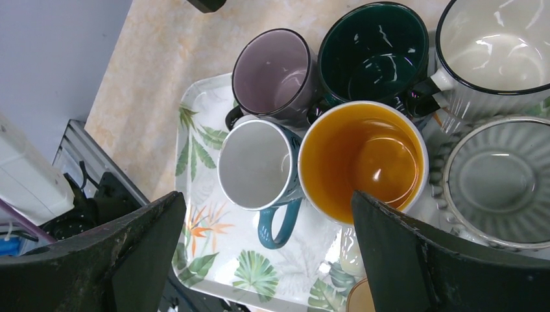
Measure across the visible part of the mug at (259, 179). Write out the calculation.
Physical size ~ 11.3 cm
Opposite edges: (258, 119), (261, 243)
Size in pixels = sqrt((261 - 258)**2 + (243 - 119)**2) = 124 px
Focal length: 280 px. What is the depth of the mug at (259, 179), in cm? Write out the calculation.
Depth = focal length * physical size / size in pixels = 280 * 11.3 / 124 = 25.5 cm
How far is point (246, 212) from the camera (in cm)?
37.7
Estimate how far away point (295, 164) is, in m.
0.232
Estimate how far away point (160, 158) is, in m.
0.484
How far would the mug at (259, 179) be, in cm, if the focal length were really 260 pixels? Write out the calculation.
Depth = focal length * physical size / size in pixels = 260 * 11.3 / 124 = 23.7 cm
